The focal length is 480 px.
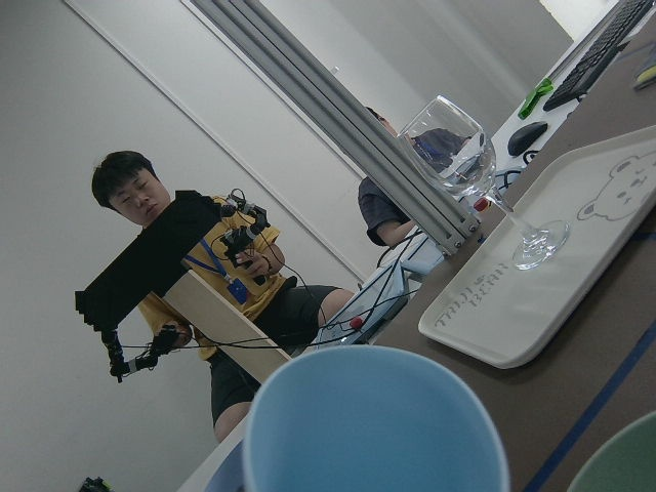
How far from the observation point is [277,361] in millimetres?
1258

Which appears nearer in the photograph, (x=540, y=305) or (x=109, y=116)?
(x=540, y=305)

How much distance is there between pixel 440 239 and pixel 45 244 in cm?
223.7

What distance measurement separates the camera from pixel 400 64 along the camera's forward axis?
8.942 feet

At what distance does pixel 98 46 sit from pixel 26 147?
61.7 cm

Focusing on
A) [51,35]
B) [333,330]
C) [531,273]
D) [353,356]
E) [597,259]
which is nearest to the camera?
[353,356]

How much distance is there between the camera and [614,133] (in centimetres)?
59.1

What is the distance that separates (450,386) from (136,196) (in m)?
1.724

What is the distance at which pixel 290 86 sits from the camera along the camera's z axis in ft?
2.146

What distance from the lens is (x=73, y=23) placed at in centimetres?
237.3

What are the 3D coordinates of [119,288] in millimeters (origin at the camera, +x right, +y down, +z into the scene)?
(-521, 99, 1187)

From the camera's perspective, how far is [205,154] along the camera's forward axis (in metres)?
2.492

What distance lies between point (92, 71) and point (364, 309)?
2.070 meters

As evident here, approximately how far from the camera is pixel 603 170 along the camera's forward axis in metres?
0.535

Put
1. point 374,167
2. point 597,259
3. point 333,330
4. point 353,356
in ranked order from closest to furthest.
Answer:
point 353,356
point 597,259
point 374,167
point 333,330

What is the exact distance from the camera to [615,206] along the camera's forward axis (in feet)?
1.522

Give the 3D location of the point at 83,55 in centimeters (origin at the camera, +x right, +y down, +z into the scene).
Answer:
(-122.6, -96.6, 237.9)

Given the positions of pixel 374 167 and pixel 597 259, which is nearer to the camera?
pixel 597 259

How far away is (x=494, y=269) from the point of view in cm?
56.4

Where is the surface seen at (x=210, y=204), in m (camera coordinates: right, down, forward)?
(-0.306, -0.115, 1.236)

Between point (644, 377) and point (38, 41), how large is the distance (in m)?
2.835

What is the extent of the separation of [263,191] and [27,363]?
4.665 feet
